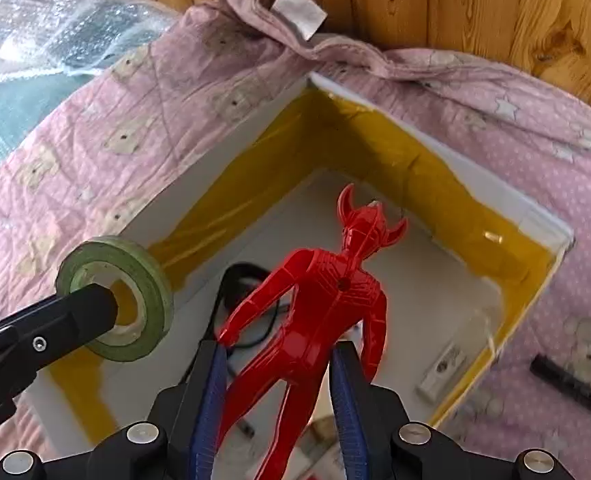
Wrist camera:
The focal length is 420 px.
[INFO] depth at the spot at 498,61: 14.3 inches
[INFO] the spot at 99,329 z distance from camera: 5.4 inches
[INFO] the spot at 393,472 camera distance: 2.8 inches
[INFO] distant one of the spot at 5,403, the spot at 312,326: the spot at 312,326
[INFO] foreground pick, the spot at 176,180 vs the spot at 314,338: the spot at 314,338
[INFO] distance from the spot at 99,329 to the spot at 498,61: 16.4 inches
